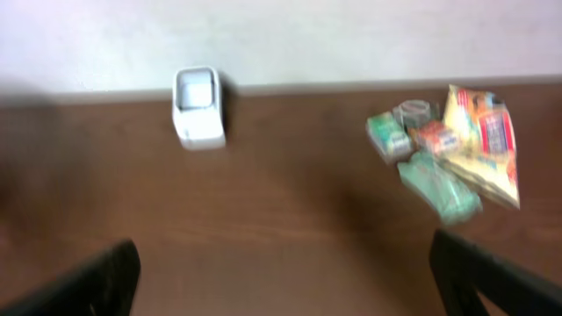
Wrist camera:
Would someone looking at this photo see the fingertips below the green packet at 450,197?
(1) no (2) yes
(2)
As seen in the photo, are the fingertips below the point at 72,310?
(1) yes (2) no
(2)
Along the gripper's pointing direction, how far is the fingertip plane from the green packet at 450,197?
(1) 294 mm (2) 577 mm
(1)
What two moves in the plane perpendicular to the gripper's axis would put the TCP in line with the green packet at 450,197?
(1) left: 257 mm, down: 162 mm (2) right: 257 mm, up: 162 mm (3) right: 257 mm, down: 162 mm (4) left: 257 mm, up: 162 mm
(3)
